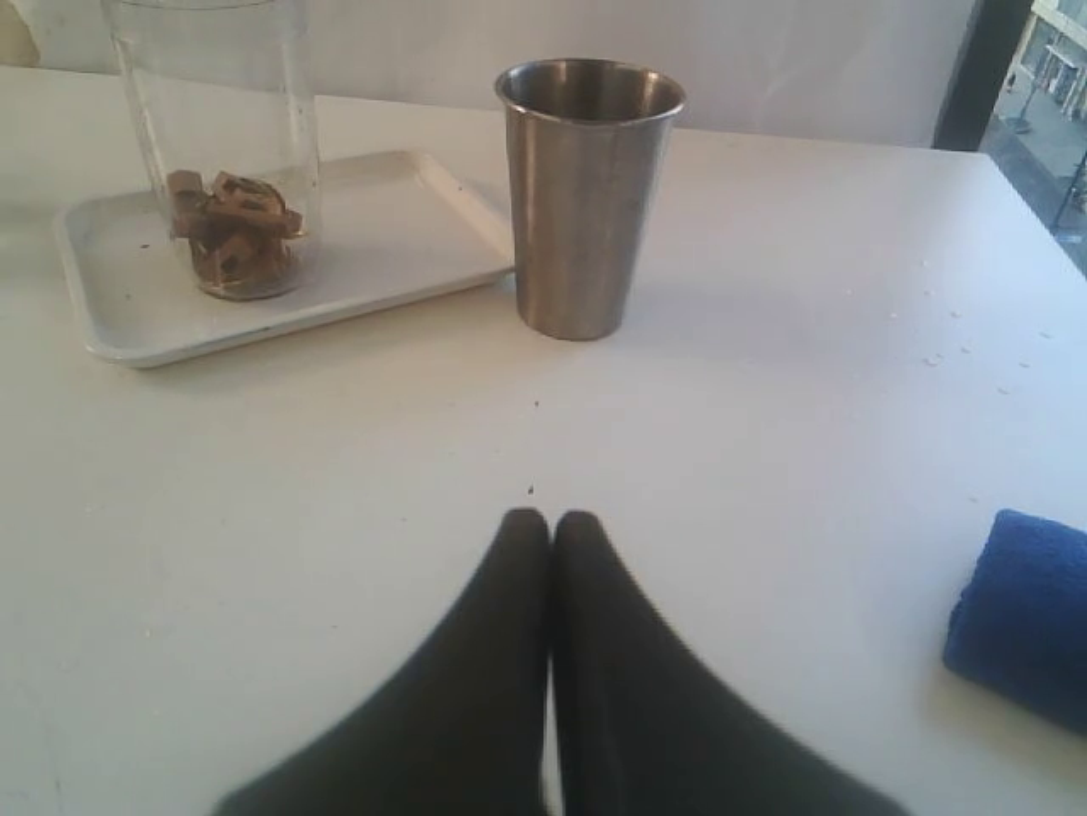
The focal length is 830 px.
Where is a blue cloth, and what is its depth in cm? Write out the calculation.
Pixel: (1019, 617)
Edge pixels: (1015, 512), (1015, 699)
Apparent span = 699 - 512 = 187 px
True span: about 6.1 cm
Depth = focal length * true span / apparent span = 830 * 6.1 / 187 = 27.1 cm
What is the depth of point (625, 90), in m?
0.420
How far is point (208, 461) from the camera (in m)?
0.370
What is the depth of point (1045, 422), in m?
0.414
